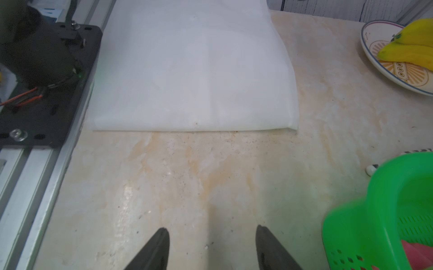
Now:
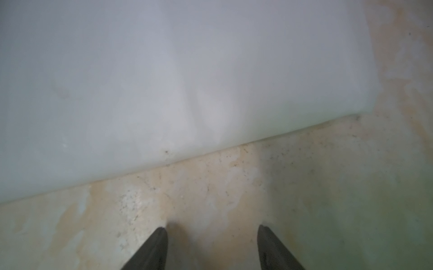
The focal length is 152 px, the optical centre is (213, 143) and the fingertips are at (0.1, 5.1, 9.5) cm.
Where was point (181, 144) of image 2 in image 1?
[204, 121]
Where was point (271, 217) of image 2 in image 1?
[241, 169]
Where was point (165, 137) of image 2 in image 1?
[197, 116]
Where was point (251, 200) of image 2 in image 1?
[232, 159]
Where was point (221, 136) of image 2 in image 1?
[224, 122]
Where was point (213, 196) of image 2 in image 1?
[213, 153]
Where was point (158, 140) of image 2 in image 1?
[193, 117]
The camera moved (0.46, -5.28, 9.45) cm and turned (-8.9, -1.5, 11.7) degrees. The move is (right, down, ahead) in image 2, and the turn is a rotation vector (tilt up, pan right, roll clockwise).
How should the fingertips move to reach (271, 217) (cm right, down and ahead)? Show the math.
Match in image 1: (241, 169)
Lens distortion: small
Corrected for the turn = (241, 169) rotated by (8.9, 1.5, -11.7) degrees = (247, 139)
Disparity in y = 139 - 217 = -78 px
Pixels from centre = 139 - 143 = -4 px
Depth = (focal length * move down - pixels from centre * move ahead) / disparity = (152 * (-5.28) - (-4) * 9.45) / (-78) = (-802.56 - (-37.8)) / (-78) = -764.76 / (-78) = 9.8 cm
Right of the camera: about 3.8 cm
Down from the camera: about 4.5 cm
From the fingertips = (right, down, depth) - fingertips = (3.8, 4.5, 9.8) - (0.1, 5.1, 9.5) = (3.7, -0.6, 0.3) cm
If I closed now, would that point be between the fingertips? maybe
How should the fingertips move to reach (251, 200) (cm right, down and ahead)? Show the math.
Match in image 1: (232, 159)
Lens distortion: small
Corrected for the turn = (232, 159) rotated by (8.9, 1.5, -11.7) degrees = (236, 131)
Disparity in y = 131 - 200 = -69 px
Pixels from centre = 131 - 143 = -12 px
Depth = (focal length * move down - pixels from centre * move ahead) / disparity = (152 * (-5.28) - (-12) * 9.45) / (-69) = (-802.56 - (-113.4)) / (-69) = -689.16 / (-69) = 10.0 cm
Right of the camera: about 2.5 cm
Down from the camera: about 3.5 cm
From the fingertips = (right, down, depth) - fingertips = (2.5, 3.5, 10.0) - (0.1, 5.1, 9.5) = (2.4, -1.6, 0.5) cm
If I closed now, would that point be between the fingertips? maybe
